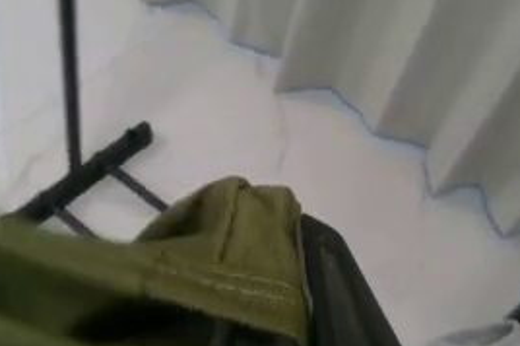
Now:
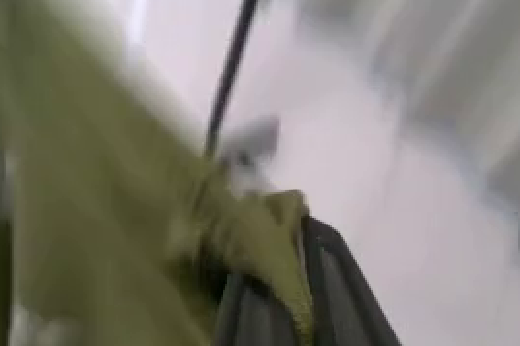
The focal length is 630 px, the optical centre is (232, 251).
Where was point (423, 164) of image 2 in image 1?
[311, 128]
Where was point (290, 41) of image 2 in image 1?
[143, 33]
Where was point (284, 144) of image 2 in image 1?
[160, 143]
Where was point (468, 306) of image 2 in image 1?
[391, 263]
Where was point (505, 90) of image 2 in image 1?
[372, 32]
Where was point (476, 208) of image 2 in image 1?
[375, 161]
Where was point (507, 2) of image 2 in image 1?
out of view
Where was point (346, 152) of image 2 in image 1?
[228, 135]
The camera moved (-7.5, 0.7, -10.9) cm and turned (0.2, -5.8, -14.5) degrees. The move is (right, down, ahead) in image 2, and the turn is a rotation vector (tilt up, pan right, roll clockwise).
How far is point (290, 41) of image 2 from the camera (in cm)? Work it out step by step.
Same point in image 1: (143, 33)
Lens distortion: small
With the camera's turn undone = (143, 33) rotated by (-0.2, 5.8, 14.5) degrees = (263, 29)
Parallax in x = 263 - 290 = -27 px
Pixels from centre = 263 - 232 = 31 px
Depth = (focal length * move right - pixels from centre * move ahead) / parallax = (630 * (-7.5) - 31 * (-10.9)) / (-27) = (-4725 - (-337.9)) / (-27) = -4387.1 / (-27) = 162.5 cm
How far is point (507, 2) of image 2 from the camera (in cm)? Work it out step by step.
Same point in image 1: out of view, so can't triangulate
Depth ~ 125.2 cm
